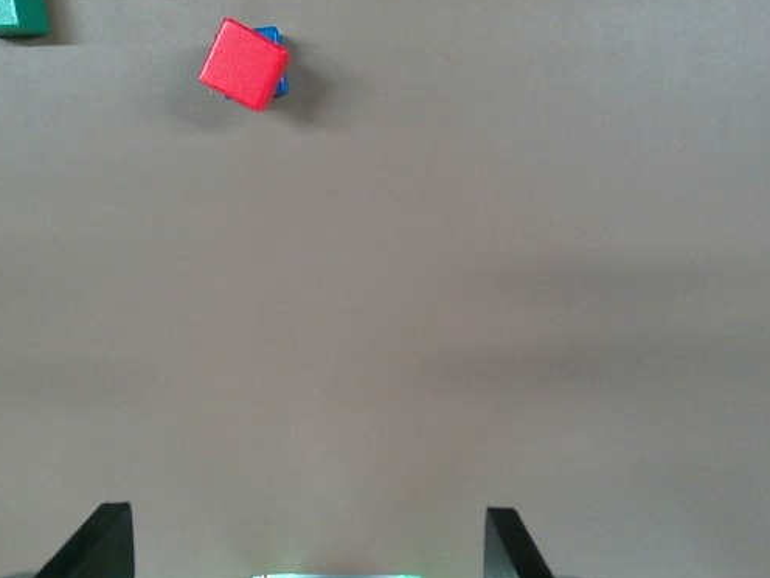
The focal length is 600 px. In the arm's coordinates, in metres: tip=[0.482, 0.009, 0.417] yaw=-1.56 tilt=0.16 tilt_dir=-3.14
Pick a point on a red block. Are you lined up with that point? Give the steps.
Red block: pixel (246, 64)
Where the gripper would land: (338, 245)
Offset right in the picture: about -0.062 m
Offset up in the picture: about 0.151 m
Picture right, in the arm's axes = (cos(yaw), sin(yaw)) = (cos(-1.56), sin(-1.56)) = (0.011, -1.000)
Picture up, in the arm's axes = (-sin(yaw), cos(yaw)) = (1.000, 0.011)
Move = offset right * picture right + offset up * picture up = -0.062 * (0.011, -1.000) + 0.151 * (1.000, 0.011) = (0.150, 0.064) m
Goal = tip + move = (0.482, 0.009) + (0.150, 0.064) = (0.632, 0.073) m
Length of the move = sqrt(0.150^2 + 0.064^2) = 0.163 m
Lined up (within 0.02 m)? 0.163 >= 0.02, so no
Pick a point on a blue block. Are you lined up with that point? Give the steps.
Blue block: pixel (269, 33)
Where the gripper would land: (338, 245)
Offset right in the picture: about -0.051 m
Offset up in the picture: about 0.179 m
Picture right, in the arm's axes = (cos(yaw), sin(yaw)) = (cos(-1.56), sin(-1.56)) = (0.011, -1.000)
Picture up, in the arm's axes = (-sin(yaw), cos(yaw)) = (1.000, 0.011)
Move = offset right * picture right + offset up * picture up = -0.051 * (0.011, -1.000) + 0.179 * (1.000, 0.011) = (0.178, 0.053) m
Goal = tip + move = (0.482, 0.009) + (0.178, 0.053) = (0.660, 0.062) m
Length of the move = sqrt(0.178^2 + 0.053^2) = 0.186 m
Lined up (within 0.02 m)? 0.186 >= 0.02, so no
